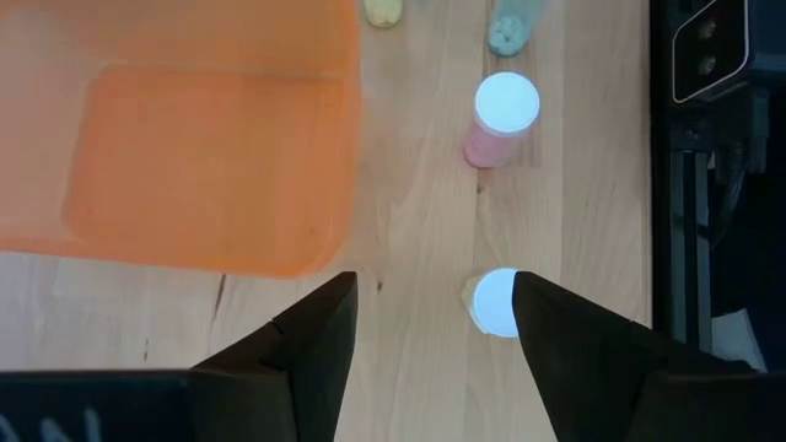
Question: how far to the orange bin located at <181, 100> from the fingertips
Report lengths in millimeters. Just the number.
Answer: 212

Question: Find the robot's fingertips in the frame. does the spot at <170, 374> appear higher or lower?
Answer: lower

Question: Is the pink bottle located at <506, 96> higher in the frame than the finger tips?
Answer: yes

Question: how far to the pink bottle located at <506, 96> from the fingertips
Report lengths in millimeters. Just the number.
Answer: 97

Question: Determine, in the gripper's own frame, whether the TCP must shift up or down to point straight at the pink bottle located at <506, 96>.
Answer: up

